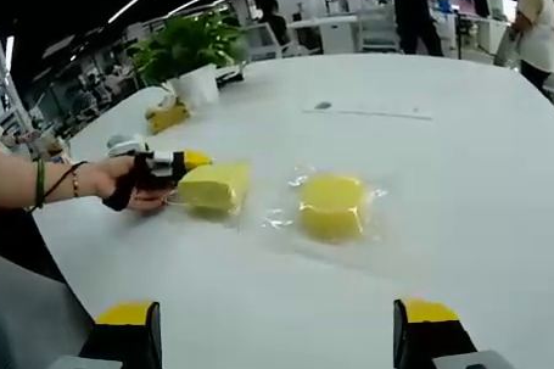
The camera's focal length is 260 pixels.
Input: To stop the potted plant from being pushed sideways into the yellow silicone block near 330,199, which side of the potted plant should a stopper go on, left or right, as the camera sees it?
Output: right
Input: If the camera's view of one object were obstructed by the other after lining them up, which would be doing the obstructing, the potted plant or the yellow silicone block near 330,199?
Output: the yellow silicone block
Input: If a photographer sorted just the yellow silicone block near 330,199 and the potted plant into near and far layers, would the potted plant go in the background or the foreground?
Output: the background
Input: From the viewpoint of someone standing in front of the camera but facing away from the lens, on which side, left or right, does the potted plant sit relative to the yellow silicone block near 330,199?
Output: left
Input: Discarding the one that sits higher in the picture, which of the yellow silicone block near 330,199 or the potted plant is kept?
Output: the yellow silicone block
